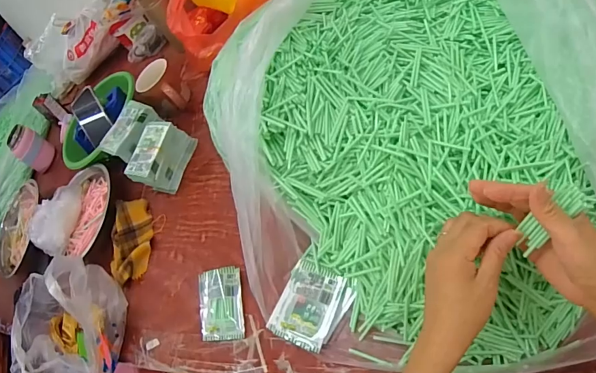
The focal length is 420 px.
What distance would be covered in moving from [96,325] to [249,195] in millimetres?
383

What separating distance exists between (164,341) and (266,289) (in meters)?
0.224

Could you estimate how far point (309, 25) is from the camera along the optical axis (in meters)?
0.579

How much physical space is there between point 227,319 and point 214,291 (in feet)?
0.149

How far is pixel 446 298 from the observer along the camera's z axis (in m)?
0.317

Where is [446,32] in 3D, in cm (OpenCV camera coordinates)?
(18.9, -21.5, 52.7)

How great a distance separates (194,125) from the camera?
824 millimetres

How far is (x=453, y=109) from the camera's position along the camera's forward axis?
465 mm

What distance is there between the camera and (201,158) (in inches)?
30.04

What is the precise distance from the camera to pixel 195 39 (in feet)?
2.622

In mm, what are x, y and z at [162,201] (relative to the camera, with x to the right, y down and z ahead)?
(-259, 22, 762)

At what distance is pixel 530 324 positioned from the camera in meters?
0.390

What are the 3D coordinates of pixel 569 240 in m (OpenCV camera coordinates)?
(0.216, 0.042, 0.285)

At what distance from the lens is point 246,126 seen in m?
0.513

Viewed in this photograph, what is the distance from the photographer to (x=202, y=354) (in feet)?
1.903
